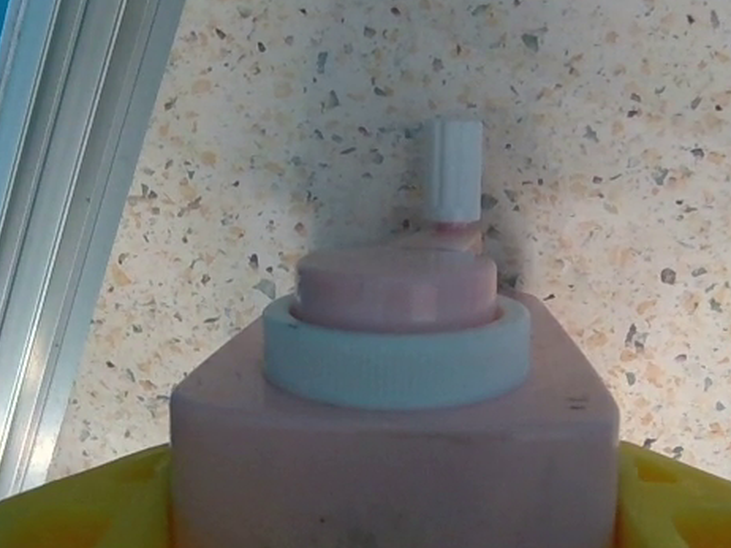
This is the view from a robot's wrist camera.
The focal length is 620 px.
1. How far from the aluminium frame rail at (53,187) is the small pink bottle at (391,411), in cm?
12.4 centimeters
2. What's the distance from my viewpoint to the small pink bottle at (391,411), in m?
0.067 meters
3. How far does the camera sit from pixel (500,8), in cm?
12.8 centimeters
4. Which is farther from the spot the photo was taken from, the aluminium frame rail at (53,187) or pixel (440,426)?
the aluminium frame rail at (53,187)
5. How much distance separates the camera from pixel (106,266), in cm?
15.4 centimeters
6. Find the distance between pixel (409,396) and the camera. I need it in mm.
68 millimeters
